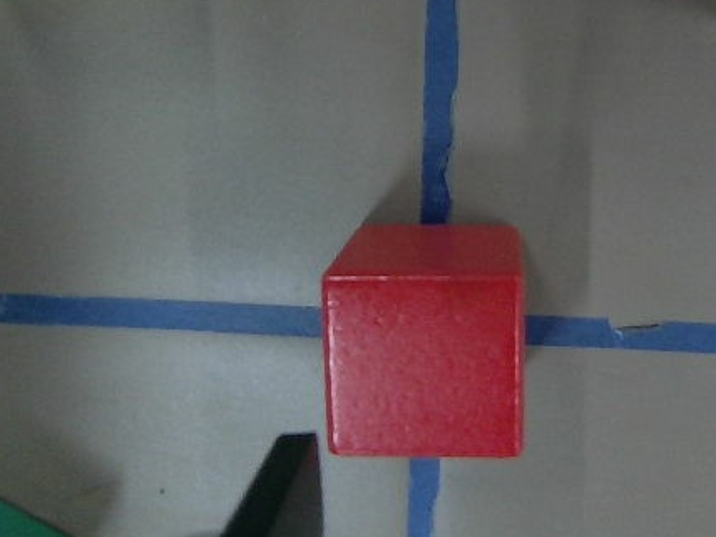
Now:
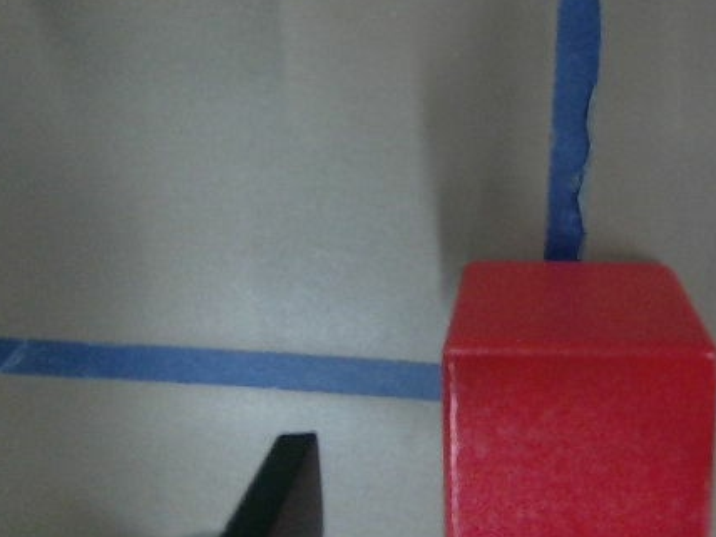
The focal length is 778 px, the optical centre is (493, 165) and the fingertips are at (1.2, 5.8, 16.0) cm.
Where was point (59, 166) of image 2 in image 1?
[34, 153]
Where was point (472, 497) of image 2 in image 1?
[346, 386]
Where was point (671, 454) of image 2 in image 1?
[491, 352]
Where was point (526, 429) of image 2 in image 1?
[385, 335]
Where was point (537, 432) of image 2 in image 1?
[393, 337]
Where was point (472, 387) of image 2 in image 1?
[344, 303]
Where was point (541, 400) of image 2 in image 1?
[394, 313]
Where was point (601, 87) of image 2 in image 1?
[460, 89]
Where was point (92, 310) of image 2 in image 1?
[61, 269]
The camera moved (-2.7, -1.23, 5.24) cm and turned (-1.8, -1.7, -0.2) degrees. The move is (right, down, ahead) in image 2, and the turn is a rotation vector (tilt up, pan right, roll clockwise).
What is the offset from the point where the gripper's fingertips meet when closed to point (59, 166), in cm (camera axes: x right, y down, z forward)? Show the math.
Same point in image 1: (34, 153)
Lens distortion: small
With the camera's turn undone = (34, 153) rotated by (1.8, 1.7, 0.2) degrees = (64, 127)
Disparity in y = 127 - 166 = -39 px
Pixels from centre = 127 - 165 = -38 px
Depth = (focal length * move down - pixels from centre * move ahead) / disparity = (778 * (-1.23) - (-38) * 5.24) / (-39) = (-956.94 - (-199.12)) / (-39) = -757.82 / (-39) = 19.4 cm
Right of the camera = (x - centre x) * depth / focal length = (59 - 493) * 19.4 / 778 = -10.8 cm
Down from the camera = (y - centre y) * depth / focal length = (166 - 165) * 19.4 / 778 = 0.0 cm
Offset = (right, down, depth) - fingertips = (-10.8, 0.0, 19.4) - (1.2, 5.8, 16.0) = (-12.0, -5.8, 3.4) cm
Between the fingers? no
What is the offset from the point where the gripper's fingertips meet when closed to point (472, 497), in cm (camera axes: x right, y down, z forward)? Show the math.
Same point in image 1: (346, 386)
Lens distortion: small
With the camera's turn undone = (346, 386) rotated by (1.8, 1.7, 0.2) degrees = (370, 358)
Disparity in y = 358 - 497 = -139 px
Pixels from centre = 358 - 165 = 193 px
Depth = (focal length * move down - pixels from centre * move ahead) / disparity = (778 * (-1.23) - 193 * 5.24) / (-139) = (-956.94 - 1011.32) / (-139) = -1968.26 / (-139) = 14.2 cm
Right of the camera = (x - centre x) * depth / focal length = (472 - 493) * 14.2 / 778 = -0.4 cm
Down from the camera = (y - centre y) * depth / focal length = (497 - 165) * 14.2 / 778 = 6.1 cm
Offset = (right, down, depth) - fingertips = (-0.4, 6.1, 14.2) - (1.2, 5.8, 16.0) = (-1.6, 0.3, -1.8) cm
Between the fingers? yes
